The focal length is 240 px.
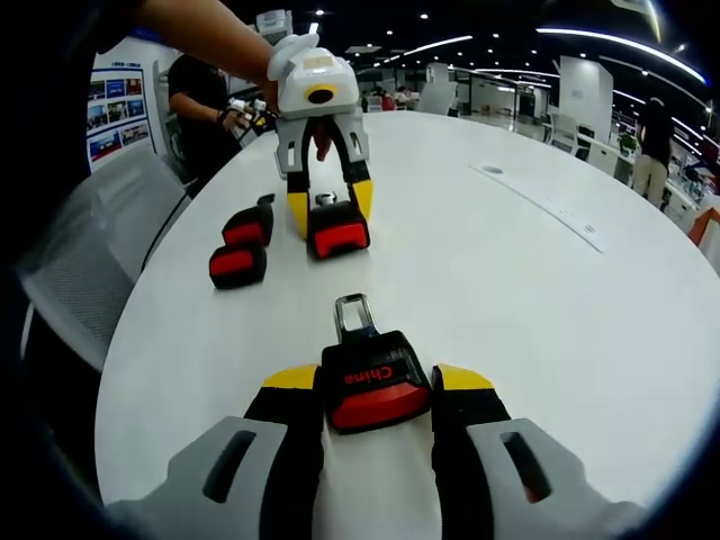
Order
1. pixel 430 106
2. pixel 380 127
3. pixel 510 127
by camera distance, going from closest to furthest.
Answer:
1. pixel 380 127
2. pixel 430 106
3. pixel 510 127

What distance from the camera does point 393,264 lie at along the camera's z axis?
0.653ft

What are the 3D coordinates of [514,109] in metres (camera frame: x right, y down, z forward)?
(3.629, -3.820, 4.035)

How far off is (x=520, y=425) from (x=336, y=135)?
0.856 ft

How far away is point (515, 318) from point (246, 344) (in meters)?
0.19

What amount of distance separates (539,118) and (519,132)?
3.775 ft

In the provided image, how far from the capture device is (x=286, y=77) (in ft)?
0.50

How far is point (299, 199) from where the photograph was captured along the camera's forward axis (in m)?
0.22

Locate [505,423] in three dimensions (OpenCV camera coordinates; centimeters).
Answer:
(4.5, 5.1, 5.4)

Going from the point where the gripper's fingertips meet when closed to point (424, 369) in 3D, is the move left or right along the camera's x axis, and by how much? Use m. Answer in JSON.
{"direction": "right", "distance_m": 0.030}

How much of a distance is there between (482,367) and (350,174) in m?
0.20

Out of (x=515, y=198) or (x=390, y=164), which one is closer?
(x=515, y=198)

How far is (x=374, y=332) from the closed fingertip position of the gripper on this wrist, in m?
0.03

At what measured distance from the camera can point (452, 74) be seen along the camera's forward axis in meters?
4.35

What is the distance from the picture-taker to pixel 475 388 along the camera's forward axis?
3.12 inches

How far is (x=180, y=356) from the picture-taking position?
13.5cm

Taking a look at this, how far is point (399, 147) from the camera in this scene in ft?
1.70

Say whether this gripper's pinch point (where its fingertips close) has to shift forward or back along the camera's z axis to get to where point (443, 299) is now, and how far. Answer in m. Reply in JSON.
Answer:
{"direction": "forward", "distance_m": 0.039}

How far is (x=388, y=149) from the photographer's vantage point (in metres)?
0.52

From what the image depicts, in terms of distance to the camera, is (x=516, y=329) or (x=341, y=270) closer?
(x=516, y=329)

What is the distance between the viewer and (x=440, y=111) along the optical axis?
4.013 feet

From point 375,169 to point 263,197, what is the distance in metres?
0.20

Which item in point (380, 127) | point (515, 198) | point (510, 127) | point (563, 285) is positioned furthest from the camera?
point (510, 127)

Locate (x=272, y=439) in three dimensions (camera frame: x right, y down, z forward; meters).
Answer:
(-0.028, 0.051, 0.052)

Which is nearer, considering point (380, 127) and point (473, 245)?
point (473, 245)

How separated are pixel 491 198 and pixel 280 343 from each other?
30.9 centimetres

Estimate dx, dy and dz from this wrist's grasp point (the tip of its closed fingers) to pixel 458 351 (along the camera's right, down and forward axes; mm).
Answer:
(52, -9, 6)
